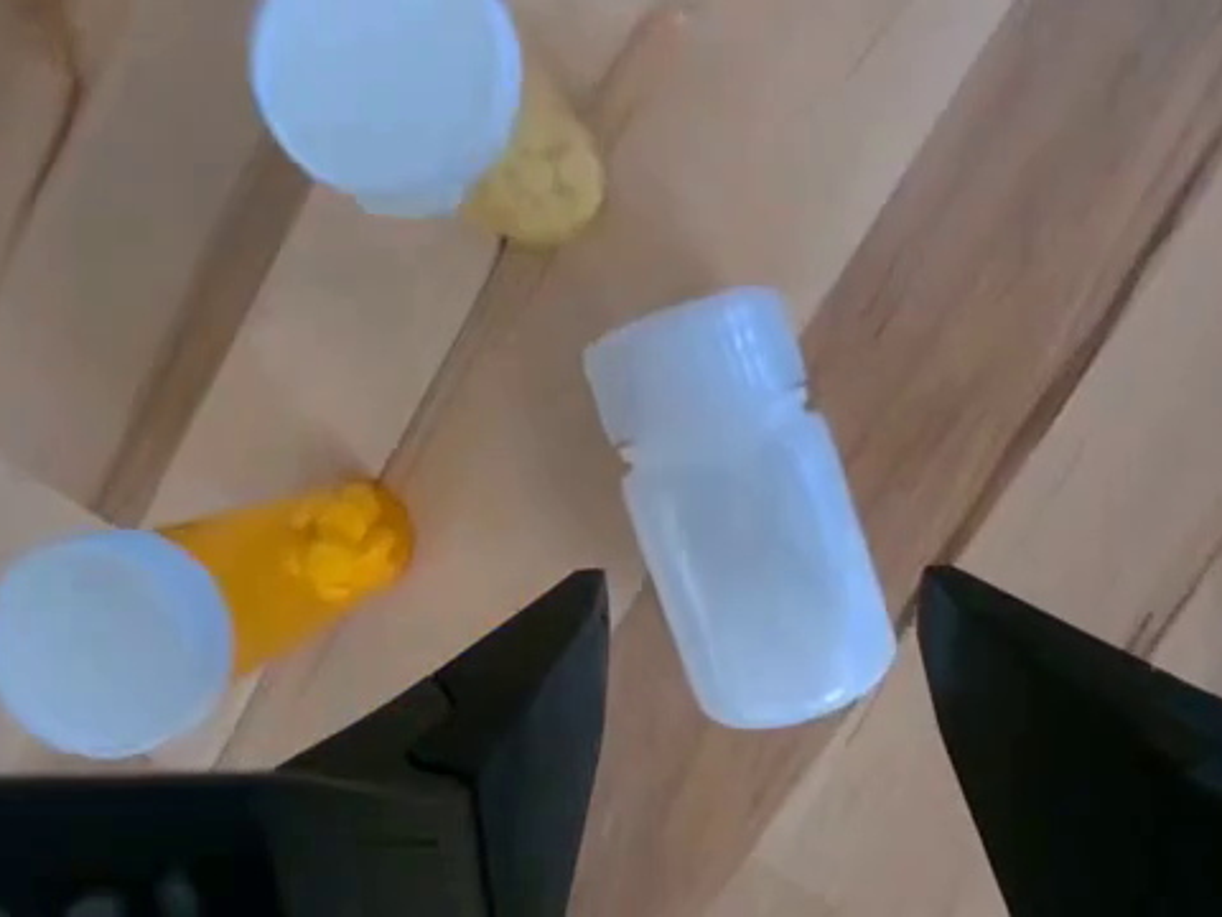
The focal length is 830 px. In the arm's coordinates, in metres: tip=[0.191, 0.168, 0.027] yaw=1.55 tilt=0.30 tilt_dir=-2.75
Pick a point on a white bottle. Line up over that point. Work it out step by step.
White bottle: at (744, 510)
Spot straight below the gripper: (778, 600)
Error right in the image ≈ -0.004 m
Error up in the image ≈ 0.012 m
Image right, in the arm's axes = (cos(yaw), sin(yaw)) = (cos(1.55), sin(1.55)) = (0.021, 1.000)
Image up, in the arm's axes = (-sin(yaw), cos(yaw)) = (-1.000, 0.021)
Move = error right × image right + error up × image up = -0.004 × (0.021, 1.000) + 0.012 × (-1.000, 0.021) = (-0.012, -0.004) m
Target = tip + move = (0.191, 0.168) + (-0.012, -0.004) = (0.179, 0.164) m
Distance to move = √((-0.012)² + (-0.004)²) = 0.013 m
Lined up already (within 0.02 m)? 0.013 < 0.02, so yes
